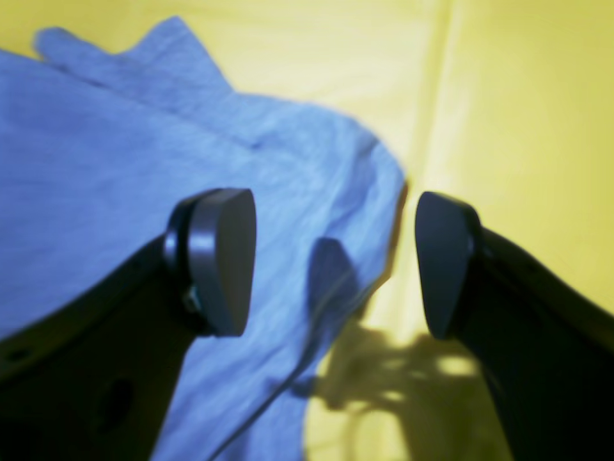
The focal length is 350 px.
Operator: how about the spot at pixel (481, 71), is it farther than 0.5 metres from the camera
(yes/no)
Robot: No
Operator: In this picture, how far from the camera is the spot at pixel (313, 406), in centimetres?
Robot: Around 23.0 centimetres.
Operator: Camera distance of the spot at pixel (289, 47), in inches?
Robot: Close to 10.8 inches.
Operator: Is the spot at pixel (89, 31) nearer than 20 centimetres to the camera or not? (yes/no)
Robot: No
